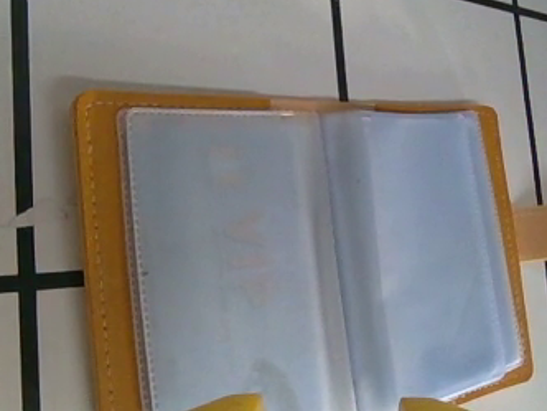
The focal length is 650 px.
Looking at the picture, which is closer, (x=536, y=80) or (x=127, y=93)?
(x=127, y=93)

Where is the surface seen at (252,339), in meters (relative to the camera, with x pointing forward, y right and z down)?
(0.175, -0.005, 0.036)

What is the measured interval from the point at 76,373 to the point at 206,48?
0.094 m

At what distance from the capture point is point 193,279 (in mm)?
169

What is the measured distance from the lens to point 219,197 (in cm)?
17.6

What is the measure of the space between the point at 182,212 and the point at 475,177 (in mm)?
115

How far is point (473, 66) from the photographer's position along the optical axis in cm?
25.0

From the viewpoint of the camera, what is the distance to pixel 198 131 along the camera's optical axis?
17.6cm

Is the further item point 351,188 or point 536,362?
point 536,362

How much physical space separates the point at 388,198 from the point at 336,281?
0.108 ft

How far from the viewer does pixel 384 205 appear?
8.07 inches

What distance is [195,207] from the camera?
17.2cm

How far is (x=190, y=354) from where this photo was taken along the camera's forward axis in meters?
0.166

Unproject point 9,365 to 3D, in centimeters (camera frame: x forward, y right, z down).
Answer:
(15.1, -5.9, 3.6)

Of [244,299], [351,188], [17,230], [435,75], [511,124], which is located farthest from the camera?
[511,124]

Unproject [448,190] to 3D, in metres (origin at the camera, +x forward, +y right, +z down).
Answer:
(0.222, 0.061, -0.005)

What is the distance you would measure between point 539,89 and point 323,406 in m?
0.170

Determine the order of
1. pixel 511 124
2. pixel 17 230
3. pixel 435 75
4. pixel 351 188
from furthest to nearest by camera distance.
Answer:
1. pixel 511 124
2. pixel 435 75
3. pixel 351 188
4. pixel 17 230

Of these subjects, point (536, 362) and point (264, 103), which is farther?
point (536, 362)

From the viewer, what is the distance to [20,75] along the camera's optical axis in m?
0.160

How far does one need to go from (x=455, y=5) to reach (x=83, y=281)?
0.575 feet

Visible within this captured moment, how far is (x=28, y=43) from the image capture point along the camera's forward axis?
162mm
